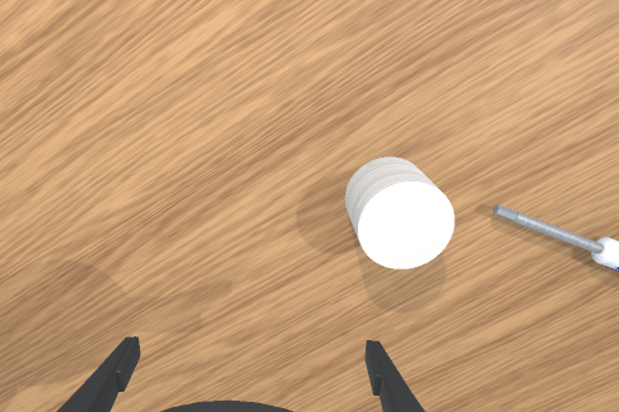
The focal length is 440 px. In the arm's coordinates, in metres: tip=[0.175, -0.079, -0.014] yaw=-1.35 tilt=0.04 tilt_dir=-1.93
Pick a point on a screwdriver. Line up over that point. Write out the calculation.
Screwdriver: at (613, 253)
Where the gripper would land: (259, 238)
Offset right in the image ≈ 0.168 m
Offset up in the image ≈ -0.002 m
Image right, in the arm's axes = (cos(yaw), sin(yaw)) = (cos(-1.35), sin(-1.35)) = (0.219, -0.976)
Image up, in the arm's axes = (-sin(yaw), cos(yaw)) = (0.976, 0.219)
Move = offset right * image right + offset up * image up = 0.168 * (0.219, -0.976) + (-0.002) * (0.976, 0.219) = (0.035, -0.164) m
Goal = tip + move = (0.175, -0.079) + (0.035, -0.164) = (0.210, -0.243) m
Distance to move = sqrt(0.035^2 + (-0.164)^2) = 0.168 m
Lined up before moving (within 0.02 m)? 0.168 >= 0.02, so no
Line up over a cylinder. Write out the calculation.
Cylinder: at (399, 213)
Where the gripper would land: (259, 238)
Offset right in the image ≈ 0.057 m
Offset up in the image ≈ 0.028 m
Image right, in the arm's axes = (cos(yaw), sin(yaw)) = (cos(-1.35), sin(-1.35)) = (0.219, -0.976)
Image up, in the arm's axes = (-sin(yaw), cos(yaw)) = (0.976, 0.219)
Move = offset right * image right + offset up * image up = 0.057 * (0.219, -0.976) + 0.028 * (0.976, 0.219) = (0.040, -0.050) m
Goal = tip + move = (0.175, -0.079) + (0.040, -0.050) = (0.215, -0.129) m
Distance to move = sqrt(0.040^2 + (-0.050)^2) = 0.064 m
Lined up before moving (within 0.02 m)? 0.064 >= 0.02, so no
